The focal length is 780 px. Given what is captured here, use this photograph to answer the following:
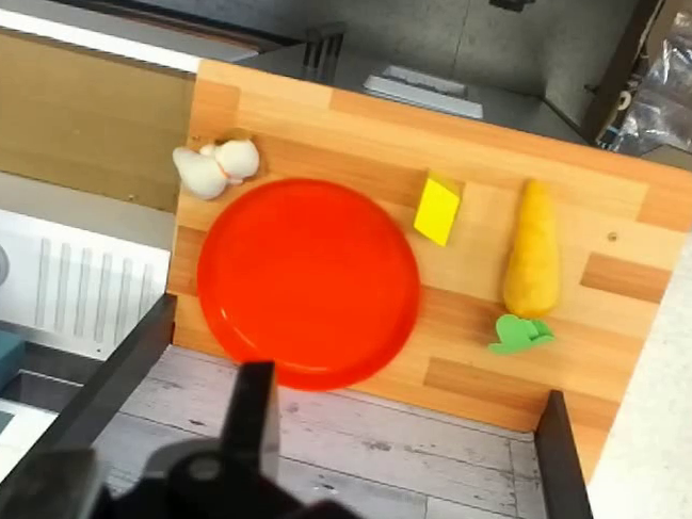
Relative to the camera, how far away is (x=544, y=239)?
59.4 centimetres

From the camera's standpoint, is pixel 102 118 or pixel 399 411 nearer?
pixel 399 411

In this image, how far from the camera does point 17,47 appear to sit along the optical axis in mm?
729

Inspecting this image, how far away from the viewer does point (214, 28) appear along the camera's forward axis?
1145mm

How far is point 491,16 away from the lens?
1.167 meters

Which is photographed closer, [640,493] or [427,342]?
[427,342]

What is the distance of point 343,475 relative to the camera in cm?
57.3

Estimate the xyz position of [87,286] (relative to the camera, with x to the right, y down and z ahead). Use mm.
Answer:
(-236, 25, 720)

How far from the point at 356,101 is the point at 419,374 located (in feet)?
0.768

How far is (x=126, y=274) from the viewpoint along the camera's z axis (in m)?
0.710

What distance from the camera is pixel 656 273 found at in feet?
1.993

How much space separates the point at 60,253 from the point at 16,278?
0.053m

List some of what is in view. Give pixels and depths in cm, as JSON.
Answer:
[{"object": "carrot plush toy", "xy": [532, 254], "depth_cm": 59.4}, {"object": "red plate", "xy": [308, 282], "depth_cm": 65.1}, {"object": "yellow block", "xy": [437, 210], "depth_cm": 58.4}, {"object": "wooden counter", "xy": [466, 361], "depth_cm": 65.5}]

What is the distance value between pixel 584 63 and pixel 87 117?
74.5 cm

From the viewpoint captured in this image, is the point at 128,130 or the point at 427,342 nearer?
the point at 427,342

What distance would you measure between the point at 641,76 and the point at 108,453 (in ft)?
2.663

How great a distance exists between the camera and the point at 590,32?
1.153 meters

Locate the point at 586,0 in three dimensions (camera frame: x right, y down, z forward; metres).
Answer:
(0.347, -0.372, 1.140)
